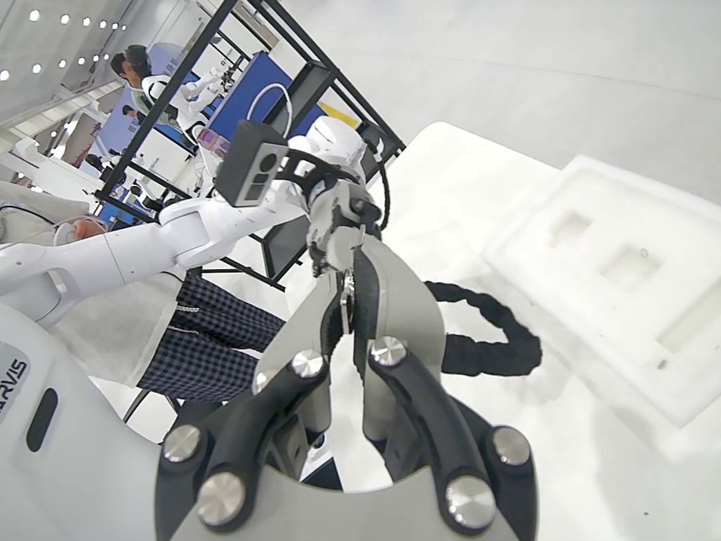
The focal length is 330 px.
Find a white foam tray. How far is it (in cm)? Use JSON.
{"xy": [679, 291], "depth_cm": 32.8}
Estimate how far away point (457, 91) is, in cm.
182.5
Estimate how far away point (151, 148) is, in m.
3.87
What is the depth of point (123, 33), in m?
5.46
